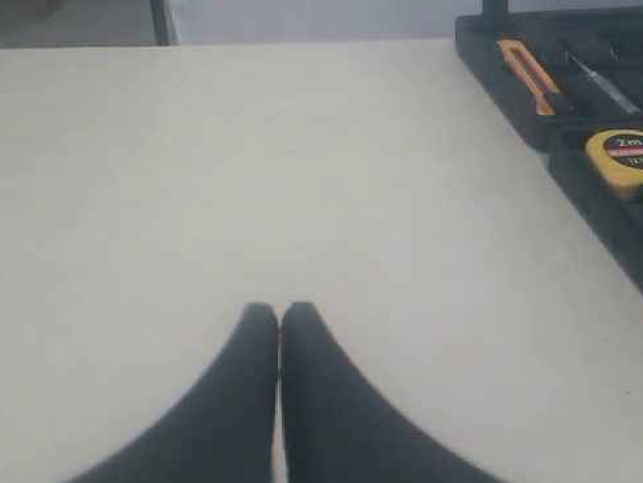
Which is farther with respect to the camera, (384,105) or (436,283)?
(384,105)

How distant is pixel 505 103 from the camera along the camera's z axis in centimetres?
49.9

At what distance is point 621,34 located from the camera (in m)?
0.566

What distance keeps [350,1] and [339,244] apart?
1.477 feet

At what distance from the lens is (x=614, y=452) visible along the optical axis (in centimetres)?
29.2

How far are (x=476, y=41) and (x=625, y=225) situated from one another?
0.265 m

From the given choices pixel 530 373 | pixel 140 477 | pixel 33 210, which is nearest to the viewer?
pixel 140 477

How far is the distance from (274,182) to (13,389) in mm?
206

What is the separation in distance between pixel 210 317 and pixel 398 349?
0.104 meters

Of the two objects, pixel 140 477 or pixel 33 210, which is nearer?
pixel 140 477

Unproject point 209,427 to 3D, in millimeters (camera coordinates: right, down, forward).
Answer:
(-13, 21, 74)

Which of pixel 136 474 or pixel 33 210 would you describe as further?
pixel 33 210

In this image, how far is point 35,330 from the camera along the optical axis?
36.1cm

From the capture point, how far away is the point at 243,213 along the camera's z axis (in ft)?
1.385

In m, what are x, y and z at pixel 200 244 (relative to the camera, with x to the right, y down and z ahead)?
(-0.077, 0.002, 0.402)

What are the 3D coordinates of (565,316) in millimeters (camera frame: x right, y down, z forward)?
(125, 38, 346)

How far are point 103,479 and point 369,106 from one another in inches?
19.03

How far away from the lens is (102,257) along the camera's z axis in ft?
1.308

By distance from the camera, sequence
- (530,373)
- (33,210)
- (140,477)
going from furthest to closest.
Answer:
1. (33,210)
2. (530,373)
3. (140,477)

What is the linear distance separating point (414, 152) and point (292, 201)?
10.2 cm

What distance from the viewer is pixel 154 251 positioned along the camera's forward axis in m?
0.400

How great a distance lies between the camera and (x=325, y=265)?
383 millimetres

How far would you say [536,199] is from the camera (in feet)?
1.379
